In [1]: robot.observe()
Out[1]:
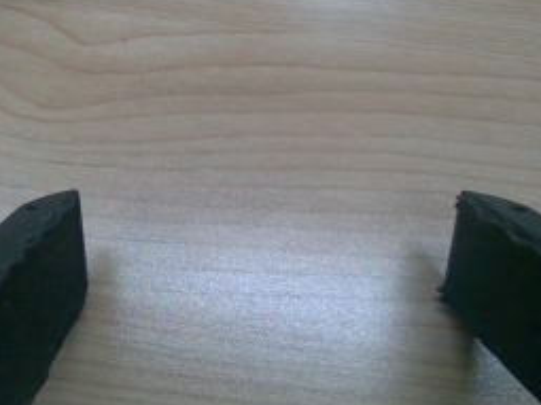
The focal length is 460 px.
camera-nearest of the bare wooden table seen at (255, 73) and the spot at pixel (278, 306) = spot at pixel (278, 306)
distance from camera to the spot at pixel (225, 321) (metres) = 0.10
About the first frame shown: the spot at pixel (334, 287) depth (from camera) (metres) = 0.11
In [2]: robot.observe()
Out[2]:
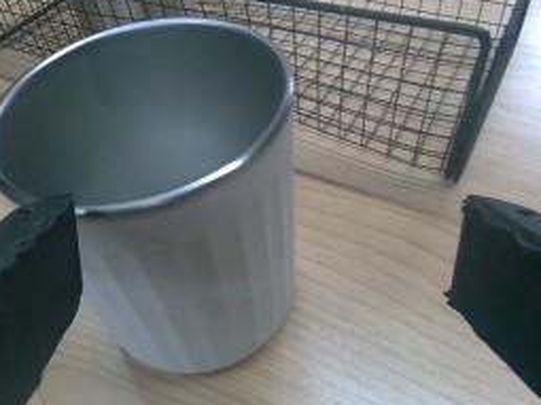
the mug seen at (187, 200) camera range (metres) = 0.10
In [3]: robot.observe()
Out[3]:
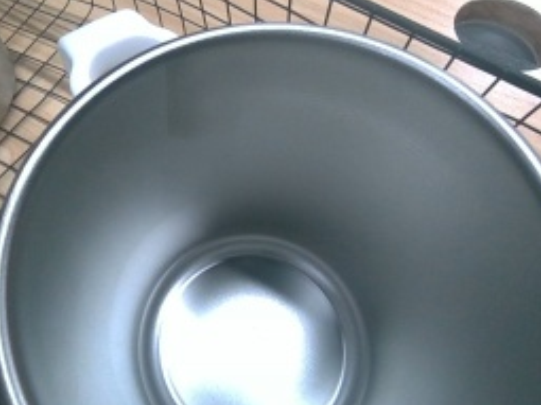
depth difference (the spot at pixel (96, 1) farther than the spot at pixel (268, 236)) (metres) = 0.11
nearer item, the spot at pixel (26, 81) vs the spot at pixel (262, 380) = spot at pixel (262, 380)
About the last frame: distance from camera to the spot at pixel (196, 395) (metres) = 0.11
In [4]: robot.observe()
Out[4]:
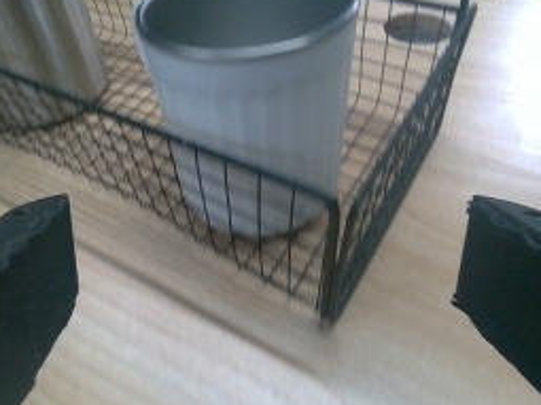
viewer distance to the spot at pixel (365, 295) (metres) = 0.21
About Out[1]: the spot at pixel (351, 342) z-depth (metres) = 0.10
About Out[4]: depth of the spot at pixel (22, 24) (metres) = 0.25
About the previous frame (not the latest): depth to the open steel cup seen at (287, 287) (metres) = 0.12
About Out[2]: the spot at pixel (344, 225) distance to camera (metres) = 0.22
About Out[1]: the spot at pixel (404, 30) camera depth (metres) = 0.15
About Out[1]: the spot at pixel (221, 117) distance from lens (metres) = 0.12
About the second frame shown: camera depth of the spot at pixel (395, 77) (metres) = 0.29
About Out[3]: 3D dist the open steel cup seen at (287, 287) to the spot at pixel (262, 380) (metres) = 0.02
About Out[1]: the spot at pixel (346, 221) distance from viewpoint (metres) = 0.11
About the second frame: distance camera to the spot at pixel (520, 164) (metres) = 0.24
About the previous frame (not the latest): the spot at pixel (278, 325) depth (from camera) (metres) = 0.11
